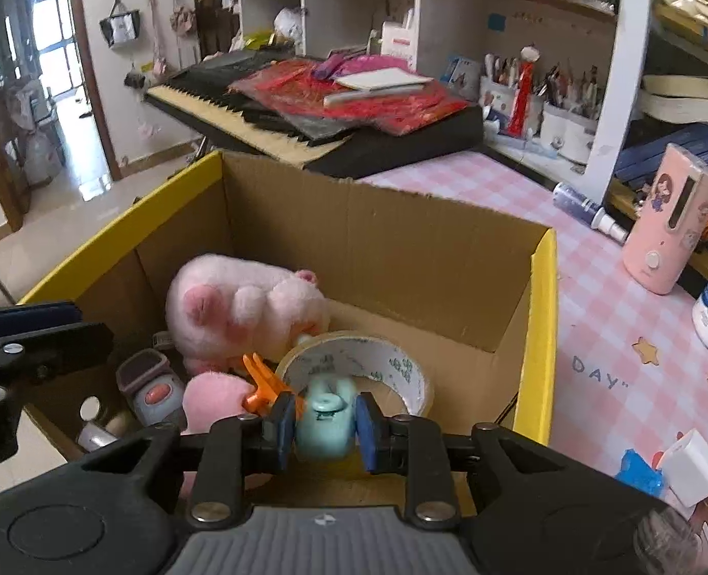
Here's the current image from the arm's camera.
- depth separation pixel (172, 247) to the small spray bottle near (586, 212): 18.8 cm
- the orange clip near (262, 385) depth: 17.8 cm
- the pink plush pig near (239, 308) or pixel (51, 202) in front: the pink plush pig near (239, 308)
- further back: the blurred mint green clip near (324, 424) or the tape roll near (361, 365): the tape roll
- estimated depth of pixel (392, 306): 28.8 cm
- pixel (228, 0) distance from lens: 147.4 cm
